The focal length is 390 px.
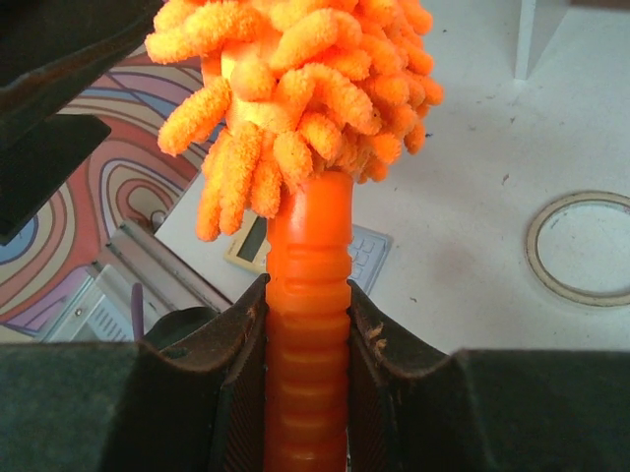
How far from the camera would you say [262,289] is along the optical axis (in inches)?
4.94

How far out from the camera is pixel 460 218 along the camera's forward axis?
0.34 metres

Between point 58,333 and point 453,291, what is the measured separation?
46.7cm

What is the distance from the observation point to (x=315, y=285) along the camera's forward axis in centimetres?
10.4

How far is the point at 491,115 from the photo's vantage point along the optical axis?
372mm

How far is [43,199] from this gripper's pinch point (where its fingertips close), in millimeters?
142

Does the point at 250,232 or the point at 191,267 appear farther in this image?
the point at 191,267

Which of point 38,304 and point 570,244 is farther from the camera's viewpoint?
point 38,304

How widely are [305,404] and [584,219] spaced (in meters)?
0.30

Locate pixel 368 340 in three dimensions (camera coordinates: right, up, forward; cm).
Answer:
(1.2, -2.2, 8.6)

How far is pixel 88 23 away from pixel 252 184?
0.251 feet

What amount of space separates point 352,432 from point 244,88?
3.32 inches

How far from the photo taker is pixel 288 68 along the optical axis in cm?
8.8

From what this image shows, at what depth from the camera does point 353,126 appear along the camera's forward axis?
3.64 inches

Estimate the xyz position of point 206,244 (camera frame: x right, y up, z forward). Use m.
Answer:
(-0.124, -0.005, 0.448)

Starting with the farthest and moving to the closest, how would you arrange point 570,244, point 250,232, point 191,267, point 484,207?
point 191,267
point 250,232
point 484,207
point 570,244

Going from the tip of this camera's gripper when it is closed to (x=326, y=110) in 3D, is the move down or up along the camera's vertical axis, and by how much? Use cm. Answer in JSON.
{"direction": "up", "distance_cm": 4.8}

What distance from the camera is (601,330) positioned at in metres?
0.27

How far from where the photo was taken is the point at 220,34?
88 mm

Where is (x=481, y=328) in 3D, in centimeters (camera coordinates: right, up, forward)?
(13.2, -7.0, 30.5)

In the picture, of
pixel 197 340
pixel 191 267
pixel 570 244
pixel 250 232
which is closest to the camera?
pixel 197 340

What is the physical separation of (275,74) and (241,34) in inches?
0.48

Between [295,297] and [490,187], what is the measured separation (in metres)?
0.30

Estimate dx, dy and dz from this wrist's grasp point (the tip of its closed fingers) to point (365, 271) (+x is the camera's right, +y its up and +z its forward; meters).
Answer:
(0.048, -0.011, 0.201)

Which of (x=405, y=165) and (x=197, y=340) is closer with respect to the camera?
(x=197, y=340)

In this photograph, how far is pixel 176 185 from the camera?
55.6 centimetres

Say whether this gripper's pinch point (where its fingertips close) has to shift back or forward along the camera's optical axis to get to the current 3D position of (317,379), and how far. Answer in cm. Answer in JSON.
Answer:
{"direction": "back", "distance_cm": 4.9}
